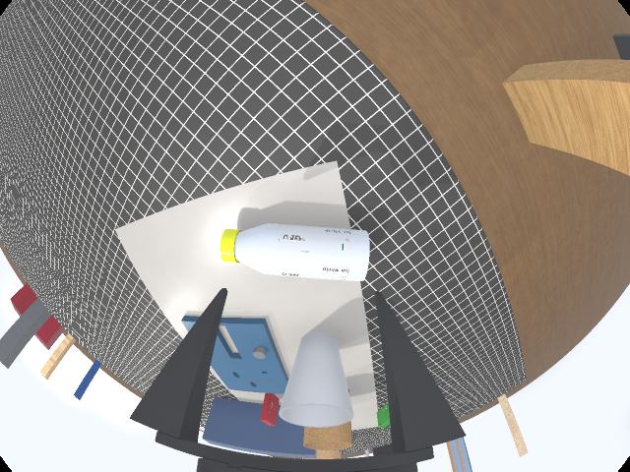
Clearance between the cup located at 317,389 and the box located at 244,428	18.8 centimeters
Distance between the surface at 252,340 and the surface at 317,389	12.1 centimeters
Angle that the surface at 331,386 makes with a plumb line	8°
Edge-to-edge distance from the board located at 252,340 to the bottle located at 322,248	9.2 centimeters
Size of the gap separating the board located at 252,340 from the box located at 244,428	7.6 centimeters
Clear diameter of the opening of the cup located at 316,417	7.0 centimeters
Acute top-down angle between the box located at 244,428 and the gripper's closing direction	3°
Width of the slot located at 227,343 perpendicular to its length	2.0 centimeters
